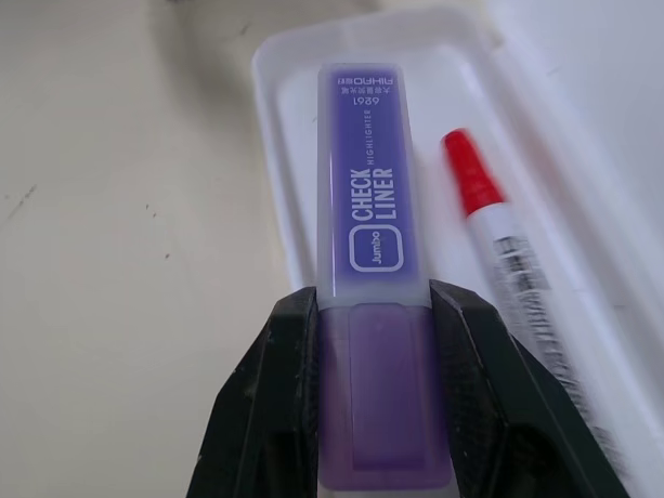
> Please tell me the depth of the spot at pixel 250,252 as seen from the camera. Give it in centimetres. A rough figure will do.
14cm
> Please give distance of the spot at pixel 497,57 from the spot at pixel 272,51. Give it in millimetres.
89mm
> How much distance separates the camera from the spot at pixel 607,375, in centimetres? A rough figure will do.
11cm
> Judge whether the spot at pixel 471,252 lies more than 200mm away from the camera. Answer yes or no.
no
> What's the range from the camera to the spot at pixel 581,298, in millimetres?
123mm
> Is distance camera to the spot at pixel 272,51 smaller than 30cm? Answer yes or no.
yes
